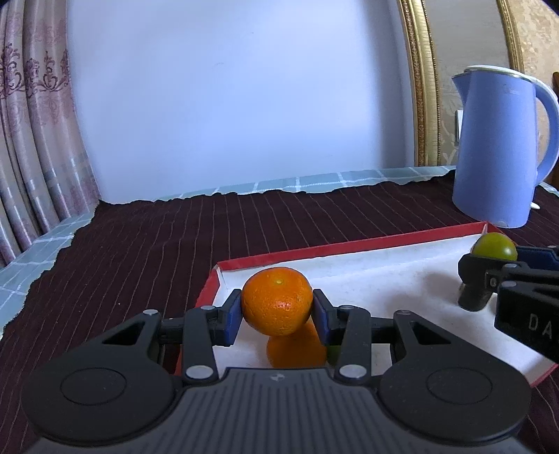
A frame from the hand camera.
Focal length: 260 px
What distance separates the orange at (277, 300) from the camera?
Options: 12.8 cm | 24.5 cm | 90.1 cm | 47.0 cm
12.8 cm

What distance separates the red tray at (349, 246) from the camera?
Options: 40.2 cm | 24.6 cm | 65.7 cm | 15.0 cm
24.6 cm

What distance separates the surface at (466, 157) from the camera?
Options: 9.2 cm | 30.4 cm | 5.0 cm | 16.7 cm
30.4 cm

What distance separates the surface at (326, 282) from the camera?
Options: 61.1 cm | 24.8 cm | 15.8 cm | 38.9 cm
24.8 cm

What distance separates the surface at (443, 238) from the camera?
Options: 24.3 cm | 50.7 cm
24.3 cm

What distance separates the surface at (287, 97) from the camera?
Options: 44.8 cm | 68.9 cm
68.9 cm

